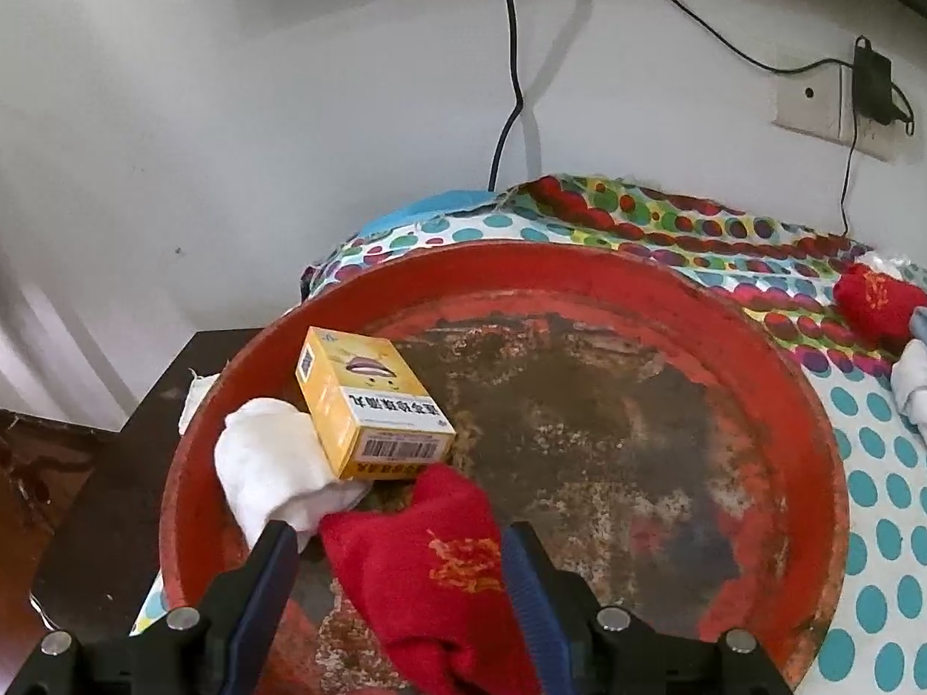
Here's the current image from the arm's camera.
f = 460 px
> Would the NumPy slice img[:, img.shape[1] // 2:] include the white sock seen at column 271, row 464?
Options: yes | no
no
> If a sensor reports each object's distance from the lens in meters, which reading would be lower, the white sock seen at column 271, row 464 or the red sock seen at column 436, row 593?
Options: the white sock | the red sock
the red sock
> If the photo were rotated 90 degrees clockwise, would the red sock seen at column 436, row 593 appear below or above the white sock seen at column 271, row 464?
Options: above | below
below
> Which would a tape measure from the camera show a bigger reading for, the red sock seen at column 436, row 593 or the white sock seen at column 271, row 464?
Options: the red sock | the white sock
the white sock
